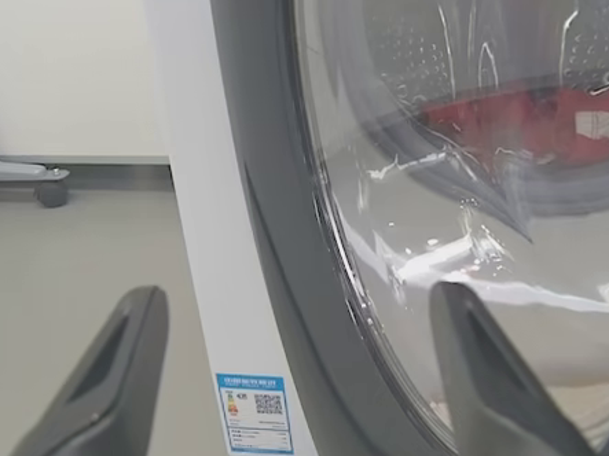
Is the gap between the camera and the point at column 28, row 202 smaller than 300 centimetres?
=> Yes
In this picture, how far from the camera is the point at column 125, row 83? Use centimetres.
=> The camera is 120.8 centimetres from the point at column 125, row 83.
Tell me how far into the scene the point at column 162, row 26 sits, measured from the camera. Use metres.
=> It's 0.455 metres away.
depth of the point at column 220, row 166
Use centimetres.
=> Its depth is about 50.0 centimetres.
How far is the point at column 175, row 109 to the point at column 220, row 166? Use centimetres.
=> I get 5.4 centimetres.
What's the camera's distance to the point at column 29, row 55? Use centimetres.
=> 120.6 centimetres from the camera.
